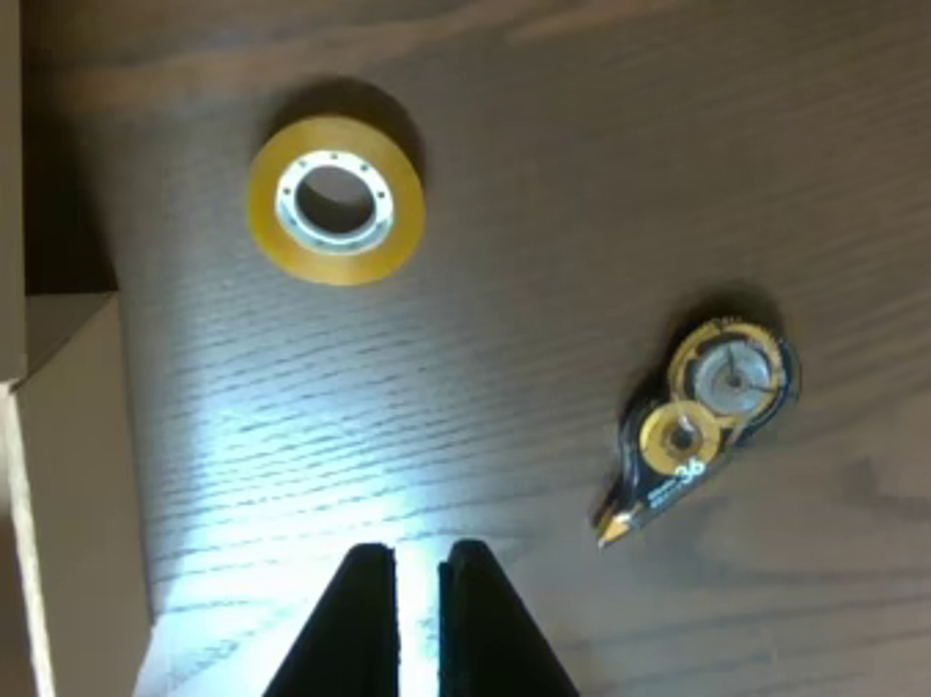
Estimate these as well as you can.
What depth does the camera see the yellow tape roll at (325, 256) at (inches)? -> 11.3 inches
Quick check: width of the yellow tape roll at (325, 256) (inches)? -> 2.1 inches
